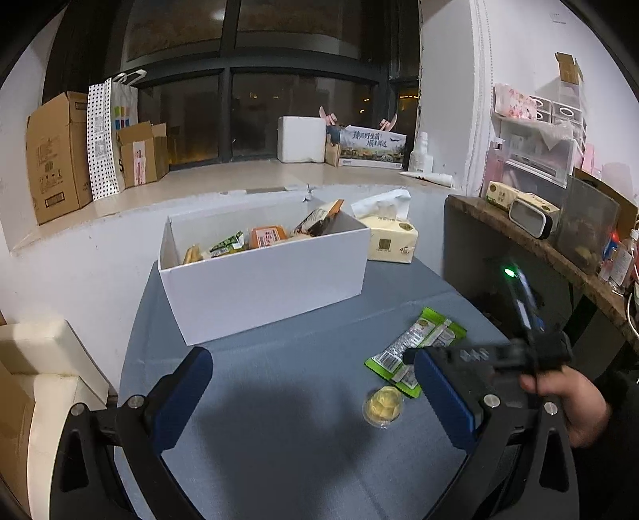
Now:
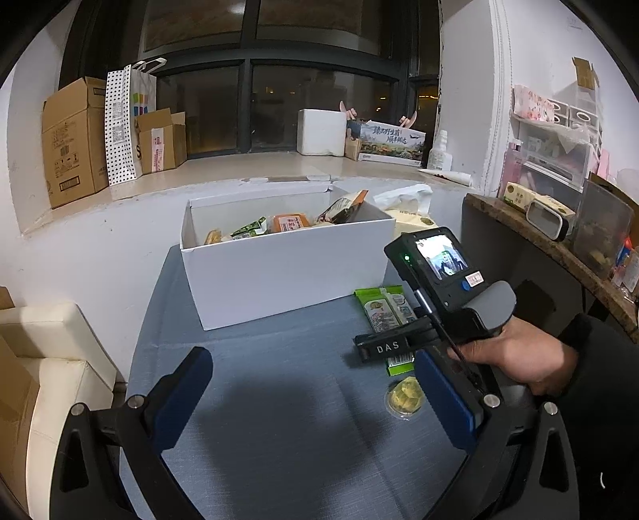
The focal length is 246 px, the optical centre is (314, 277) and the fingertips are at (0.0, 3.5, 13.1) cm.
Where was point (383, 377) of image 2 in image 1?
[361, 387]
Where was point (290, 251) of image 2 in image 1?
[267, 265]
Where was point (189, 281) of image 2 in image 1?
[170, 300]
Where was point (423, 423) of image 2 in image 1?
[403, 431]
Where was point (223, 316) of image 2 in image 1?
[205, 331]
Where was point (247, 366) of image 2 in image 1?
[230, 379]
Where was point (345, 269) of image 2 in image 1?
[322, 280]
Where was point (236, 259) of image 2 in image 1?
[215, 276]
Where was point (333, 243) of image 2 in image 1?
[310, 256]
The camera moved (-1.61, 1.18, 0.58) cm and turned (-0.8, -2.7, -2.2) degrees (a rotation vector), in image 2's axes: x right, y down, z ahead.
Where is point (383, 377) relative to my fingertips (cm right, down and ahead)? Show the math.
In image 1: (361, 387)
Lens distortion: too large to triangulate
Depth ≈ 25.5 cm
Right of the camera ≈ 7.8 cm
Down from the camera ≈ 11.4 cm
Offset = (right, down, depth) - fingertips = (7.8, 11.4, 25.5) - (0.0, 3.5, 13.1) = (7.8, 7.9, 12.4) cm
Between the fingers? no
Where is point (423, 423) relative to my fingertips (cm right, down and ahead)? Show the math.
In image 1: (403, 431)
Lens distortion: too large to triangulate
Depth ≈ 20.4 cm
Right of the camera ≈ 11.3 cm
Down from the camera ≈ 15.1 cm
Offset = (right, down, depth) - fingertips = (11.3, 15.1, 20.4) - (0.0, 3.5, 13.1) = (11.3, 11.6, 7.3) cm
Between the fingers? no
